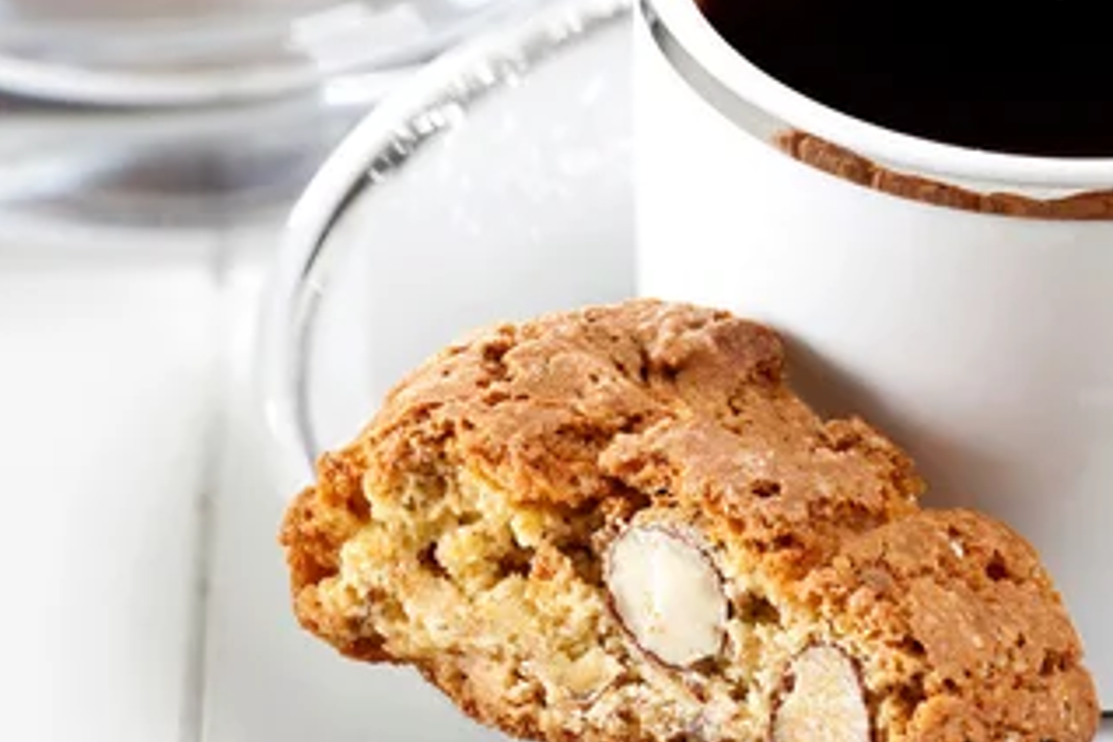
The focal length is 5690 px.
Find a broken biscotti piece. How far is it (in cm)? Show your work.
Location: (691, 575)
Edge pixels: (334, 456), (1097, 715)
Apparent span = √((1097 - 334)² + (715 - 456)²) = 806 px
True span ≈ 5.1 cm
Depth = focal length × true span / apparent span = 5690 × 5.1 / 806 = 36.0 cm
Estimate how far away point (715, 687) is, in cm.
35.6
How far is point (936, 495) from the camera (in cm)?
37.1
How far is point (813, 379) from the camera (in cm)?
37.1
